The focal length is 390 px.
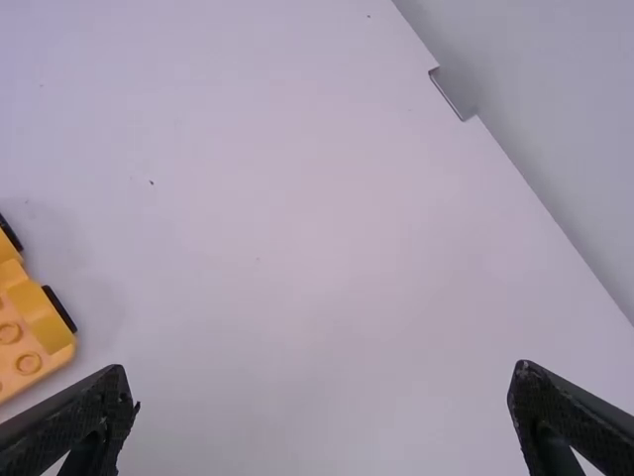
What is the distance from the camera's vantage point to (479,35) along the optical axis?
0.402m

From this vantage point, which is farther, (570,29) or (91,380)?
(570,29)

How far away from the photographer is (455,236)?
338 millimetres

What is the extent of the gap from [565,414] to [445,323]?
23.4cm

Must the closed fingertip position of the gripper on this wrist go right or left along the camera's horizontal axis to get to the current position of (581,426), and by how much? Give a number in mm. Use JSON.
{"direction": "right", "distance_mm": 47}

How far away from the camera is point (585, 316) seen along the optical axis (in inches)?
14.98

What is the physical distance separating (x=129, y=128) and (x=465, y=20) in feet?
1.171

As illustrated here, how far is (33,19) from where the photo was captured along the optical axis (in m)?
0.241

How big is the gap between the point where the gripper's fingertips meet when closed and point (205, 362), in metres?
0.141

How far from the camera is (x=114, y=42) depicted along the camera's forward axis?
0.852ft

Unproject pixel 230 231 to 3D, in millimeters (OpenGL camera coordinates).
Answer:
(-56, 7, -249)

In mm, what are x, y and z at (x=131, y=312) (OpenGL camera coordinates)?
(-101, -38, -209)

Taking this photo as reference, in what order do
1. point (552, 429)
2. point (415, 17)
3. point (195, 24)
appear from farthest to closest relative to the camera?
1. point (415, 17)
2. point (195, 24)
3. point (552, 429)

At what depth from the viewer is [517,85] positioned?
401 millimetres

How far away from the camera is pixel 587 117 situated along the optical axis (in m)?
0.372

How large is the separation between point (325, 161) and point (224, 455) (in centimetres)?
21.0

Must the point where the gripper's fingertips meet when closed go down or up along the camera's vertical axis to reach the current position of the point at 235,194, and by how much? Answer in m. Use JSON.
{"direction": "up", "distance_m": 0.067}

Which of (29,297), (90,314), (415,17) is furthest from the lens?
(415,17)

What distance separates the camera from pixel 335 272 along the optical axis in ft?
0.895

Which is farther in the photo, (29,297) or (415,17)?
(415,17)

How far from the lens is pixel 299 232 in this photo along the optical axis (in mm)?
271

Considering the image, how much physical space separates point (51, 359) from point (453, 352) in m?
0.254

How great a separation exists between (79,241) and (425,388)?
238 mm

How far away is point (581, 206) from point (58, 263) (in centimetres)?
47.3

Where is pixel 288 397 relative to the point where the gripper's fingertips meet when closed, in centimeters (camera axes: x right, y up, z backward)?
(-1.8, -5.7, -13.5)

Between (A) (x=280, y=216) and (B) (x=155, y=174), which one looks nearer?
(B) (x=155, y=174)

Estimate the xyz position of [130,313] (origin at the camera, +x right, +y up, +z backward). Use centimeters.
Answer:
(-10.1, -3.8, -20.8)
